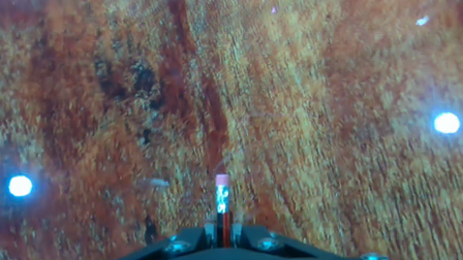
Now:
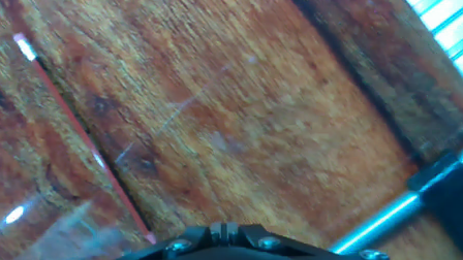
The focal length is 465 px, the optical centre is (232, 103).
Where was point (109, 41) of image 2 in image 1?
[309, 221]
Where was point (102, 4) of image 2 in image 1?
[321, 176]
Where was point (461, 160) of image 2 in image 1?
out of view
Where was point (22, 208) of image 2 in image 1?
out of view
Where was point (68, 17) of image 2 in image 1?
[275, 172]
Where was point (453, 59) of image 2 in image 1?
out of view
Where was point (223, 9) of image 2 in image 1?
out of view
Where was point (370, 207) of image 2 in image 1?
out of view
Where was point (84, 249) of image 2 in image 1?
out of view
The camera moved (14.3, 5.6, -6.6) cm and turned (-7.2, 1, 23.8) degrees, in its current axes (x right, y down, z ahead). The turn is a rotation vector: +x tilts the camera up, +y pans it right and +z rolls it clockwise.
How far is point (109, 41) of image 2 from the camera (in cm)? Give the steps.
Match in image 1: (309, 221)
Lens distortion: small
Corrected for the turn = (309, 221) rotated by (7.2, -1, -23.8) degrees = (328, 124)
Disparity in x = 328 - 109 = 219 px
Pixels from centre = 328 - 232 = 96 px
Depth = (focal length · move right - pixels from centre · move ahead) / disparity = (465 · 14.3 - 96 · (-6.6)) / 219 = (6649.5 - (-633.6)) / 219 = 7283.1 / 219 = 33.3 cm
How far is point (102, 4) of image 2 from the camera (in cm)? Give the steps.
Match in image 1: (321, 176)
Lens distortion: small
Corrected for the turn = (321, 176) rotated by (7.2, -1, -23.8) degrees = (322, 79)
Disparity in x = 322 - 102 = 220 px
Pixels from centre = 322 - 232 = 90 px
Depth = (focal length · move right - pixels from centre · move ahead) / disparity = (465 · 14.3 - 90 · (-6.6)) / 220 = (6649.5 - (-594)) / 220 = 7243.5 / 220 = 32.9 cm
